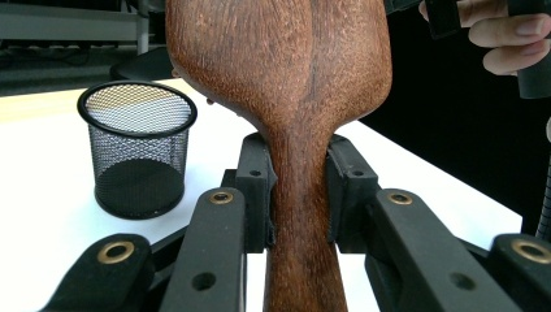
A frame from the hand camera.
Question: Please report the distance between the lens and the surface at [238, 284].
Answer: 49 millimetres

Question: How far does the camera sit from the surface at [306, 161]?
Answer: 90 millimetres

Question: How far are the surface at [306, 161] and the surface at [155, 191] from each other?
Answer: 199 millimetres

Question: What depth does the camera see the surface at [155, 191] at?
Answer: 249 millimetres

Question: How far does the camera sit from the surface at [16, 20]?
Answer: 1185 millimetres

